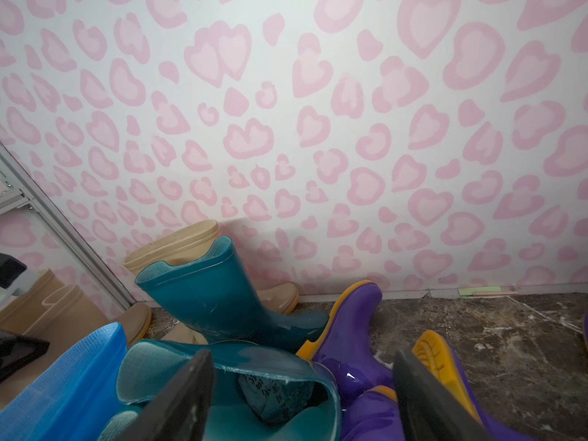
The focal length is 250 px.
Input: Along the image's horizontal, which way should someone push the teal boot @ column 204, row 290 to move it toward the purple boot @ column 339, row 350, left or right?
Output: right
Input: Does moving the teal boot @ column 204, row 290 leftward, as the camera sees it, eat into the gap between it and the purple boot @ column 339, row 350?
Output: no
